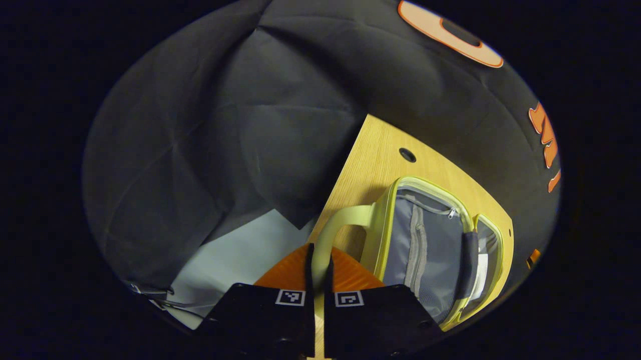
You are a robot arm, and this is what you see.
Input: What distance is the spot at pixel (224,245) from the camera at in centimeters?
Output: It's 69.4 cm away.
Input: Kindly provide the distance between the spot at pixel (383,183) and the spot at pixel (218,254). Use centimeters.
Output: Around 87.3 cm, point to point.
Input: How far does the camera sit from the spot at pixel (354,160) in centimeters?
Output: The depth is 32.2 cm.
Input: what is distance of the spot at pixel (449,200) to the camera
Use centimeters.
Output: Estimated at 23.2 cm.
